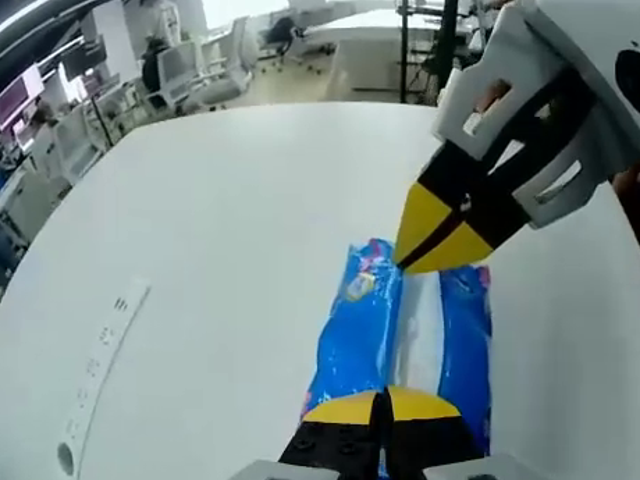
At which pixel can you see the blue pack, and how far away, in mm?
(347, 342), 134 mm

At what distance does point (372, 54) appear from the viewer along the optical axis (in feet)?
6.937

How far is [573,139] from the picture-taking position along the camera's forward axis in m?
0.074

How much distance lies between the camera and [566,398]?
5.37 inches

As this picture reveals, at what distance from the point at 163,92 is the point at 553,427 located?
2.850 meters

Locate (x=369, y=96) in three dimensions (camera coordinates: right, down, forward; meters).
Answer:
(0.403, -1.325, 2.466)

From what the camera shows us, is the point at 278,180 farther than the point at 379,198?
Yes

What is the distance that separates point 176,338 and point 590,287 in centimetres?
39.6

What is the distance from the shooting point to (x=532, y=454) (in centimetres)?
12.0

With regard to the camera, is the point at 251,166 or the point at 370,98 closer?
the point at 251,166

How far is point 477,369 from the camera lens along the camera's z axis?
0.105 meters

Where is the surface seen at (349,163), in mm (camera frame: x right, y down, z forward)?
(36, -98, 366)

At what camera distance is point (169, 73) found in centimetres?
203.5

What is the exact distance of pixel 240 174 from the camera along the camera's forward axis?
396 mm

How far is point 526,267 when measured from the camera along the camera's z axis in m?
0.221

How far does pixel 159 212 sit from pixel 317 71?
3.568m

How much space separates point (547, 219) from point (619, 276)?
0.238m

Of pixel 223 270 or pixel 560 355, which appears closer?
pixel 560 355
